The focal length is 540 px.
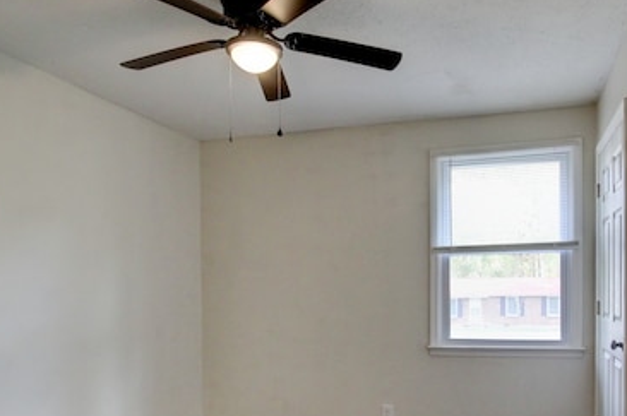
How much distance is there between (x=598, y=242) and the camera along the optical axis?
327cm

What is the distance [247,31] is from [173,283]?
2.56m

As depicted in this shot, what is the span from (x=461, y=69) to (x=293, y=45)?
4.09 ft

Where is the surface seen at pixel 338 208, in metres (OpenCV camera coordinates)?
(0.20, 0.01, 4.17)

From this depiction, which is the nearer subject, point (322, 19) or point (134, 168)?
point (322, 19)

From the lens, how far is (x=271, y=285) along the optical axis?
432 centimetres

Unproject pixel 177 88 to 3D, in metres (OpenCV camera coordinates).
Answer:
(-0.81, -0.72, 3.48)

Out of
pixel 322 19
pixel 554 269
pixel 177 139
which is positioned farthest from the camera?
pixel 177 139

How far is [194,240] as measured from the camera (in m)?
4.50

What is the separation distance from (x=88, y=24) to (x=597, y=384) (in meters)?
3.51

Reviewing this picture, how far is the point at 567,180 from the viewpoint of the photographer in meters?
3.61

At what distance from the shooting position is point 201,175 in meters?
4.64

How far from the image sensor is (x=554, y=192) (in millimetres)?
3658

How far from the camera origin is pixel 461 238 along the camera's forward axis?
3.84m

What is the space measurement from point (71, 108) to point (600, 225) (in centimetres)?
328

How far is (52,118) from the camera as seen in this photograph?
3330mm

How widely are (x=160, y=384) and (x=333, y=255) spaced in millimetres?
1582

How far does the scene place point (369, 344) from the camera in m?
3.96

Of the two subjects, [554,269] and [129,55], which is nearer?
[129,55]

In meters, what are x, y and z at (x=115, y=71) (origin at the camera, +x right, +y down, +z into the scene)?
(-1.09, -0.76, 3.25)

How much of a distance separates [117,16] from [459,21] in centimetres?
154

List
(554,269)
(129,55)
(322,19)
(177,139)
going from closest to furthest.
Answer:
(322,19) < (129,55) < (554,269) < (177,139)

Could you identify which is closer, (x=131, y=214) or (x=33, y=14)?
(x=33, y=14)
